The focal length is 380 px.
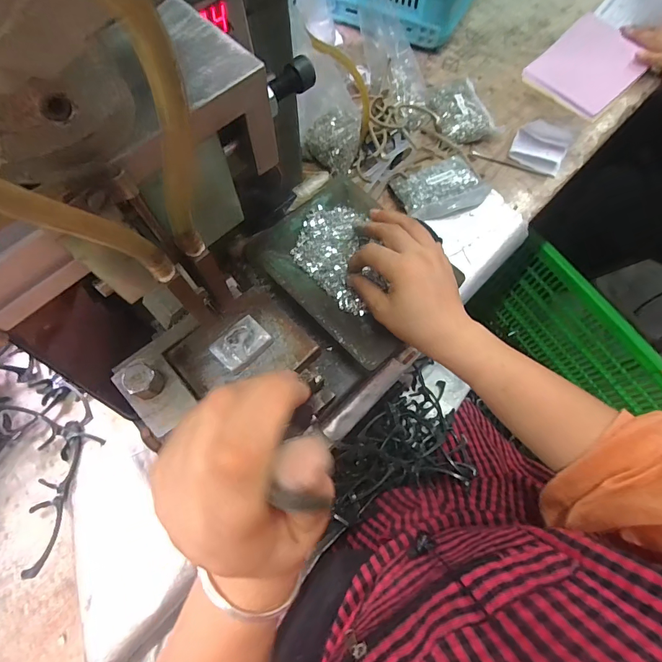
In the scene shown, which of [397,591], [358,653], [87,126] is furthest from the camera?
[397,591]

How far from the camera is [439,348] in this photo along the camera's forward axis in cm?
34.6

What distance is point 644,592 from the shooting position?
8.31 inches

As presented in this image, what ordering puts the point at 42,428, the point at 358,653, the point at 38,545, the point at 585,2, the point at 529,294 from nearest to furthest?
1. the point at 358,653
2. the point at 38,545
3. the point at 42,428
4. the point at 585,2
5. the point at 529,294

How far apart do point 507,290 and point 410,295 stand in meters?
1.50

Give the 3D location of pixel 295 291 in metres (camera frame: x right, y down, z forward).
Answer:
(-0.038, -0.043, 0.408)

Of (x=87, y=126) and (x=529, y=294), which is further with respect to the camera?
(x=529, y=294)

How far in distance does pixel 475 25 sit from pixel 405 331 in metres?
0.80

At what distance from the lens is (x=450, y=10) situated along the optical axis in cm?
64.0

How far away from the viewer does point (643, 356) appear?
1183mm

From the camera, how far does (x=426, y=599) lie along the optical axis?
266mm

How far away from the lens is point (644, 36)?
0.94 metres

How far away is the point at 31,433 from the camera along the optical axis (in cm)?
43.7

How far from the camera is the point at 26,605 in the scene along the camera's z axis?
14.82 inches

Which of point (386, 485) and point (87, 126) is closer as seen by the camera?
point (87, 126)

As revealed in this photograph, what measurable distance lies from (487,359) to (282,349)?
18.7 cm

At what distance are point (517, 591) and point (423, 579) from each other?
80 mm

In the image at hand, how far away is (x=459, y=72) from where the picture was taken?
2.395 ft

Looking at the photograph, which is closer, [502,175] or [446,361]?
[446,361]

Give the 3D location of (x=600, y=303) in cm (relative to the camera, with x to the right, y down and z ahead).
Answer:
(87.4, -9.0, 122.6)

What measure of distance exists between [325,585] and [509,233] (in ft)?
1.72

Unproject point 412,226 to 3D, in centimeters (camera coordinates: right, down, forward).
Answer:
(8.1, -10.3, 37.4)

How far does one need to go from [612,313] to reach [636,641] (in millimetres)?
1246
